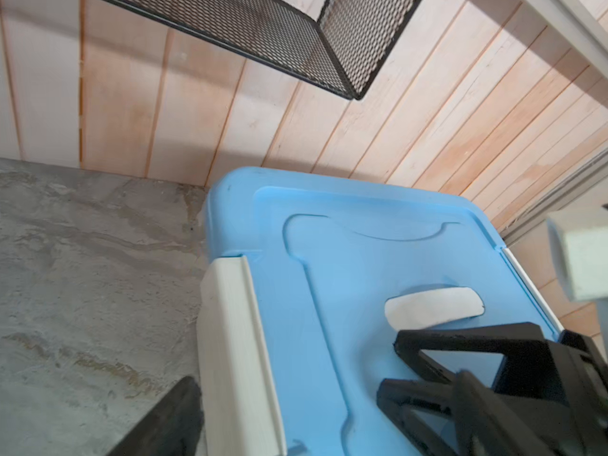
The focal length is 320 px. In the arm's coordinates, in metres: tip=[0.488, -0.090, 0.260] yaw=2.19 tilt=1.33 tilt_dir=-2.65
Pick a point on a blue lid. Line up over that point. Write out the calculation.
Blue lid: at (342, 243)
Going straight down, the gripper lands at: (251, 451)
Gap right in the picture: about 0.048 m
Gap up in the picture: about 0.123 m
Picture right, in the arm's axes = (cos(yaw), sin(yaw)) = (cos(2.19), sin(2.19)) = (-0.580, 0.814)
Picture up, in the arm's axes = (-sin(yaw), cos(yaw)) = (-0.814, -0.580)
Move = gap right * picture right + gap up * picture up = 0.048 * (-0.580, 0.814) + 0.123 * (-0.814, -0.580) = (-0.128, -0.032) m
Goal = tip + move = (0.488, -0.090) + (-0.128, -0.032) = (0.360, -0.122) m
Distance to move = sqrt((-0.128)^2 + (-0.032)^2) = 0.132 m
Lined up to begin with (within 0.02 m)? 0.132 >= 0.02, so no
